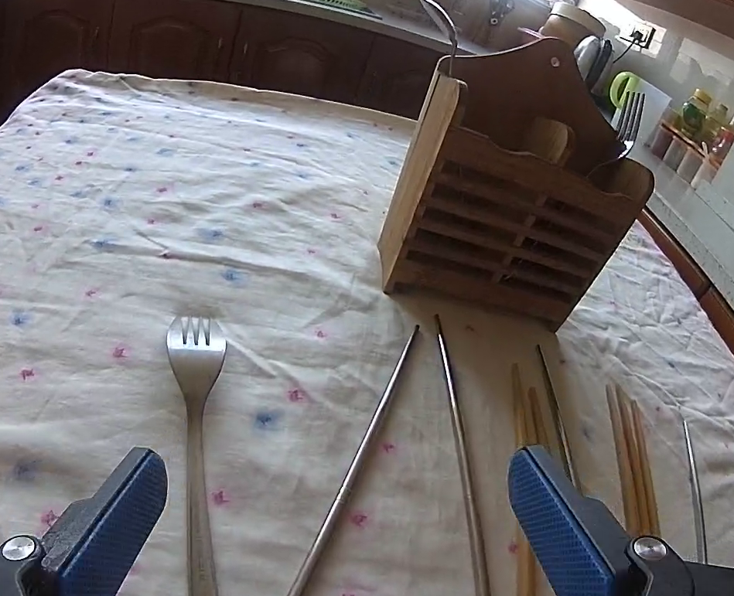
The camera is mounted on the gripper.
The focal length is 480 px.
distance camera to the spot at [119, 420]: 17.9 centimetres
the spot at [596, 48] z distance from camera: 121.5 centimetres
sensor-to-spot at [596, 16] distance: 155.4 centimetres
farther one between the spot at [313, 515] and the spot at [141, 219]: the spot at [141, 219]
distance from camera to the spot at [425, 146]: 27.3 centimetres
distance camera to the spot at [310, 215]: 34.9 centimetres
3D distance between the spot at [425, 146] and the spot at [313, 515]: 20.9 centimetres
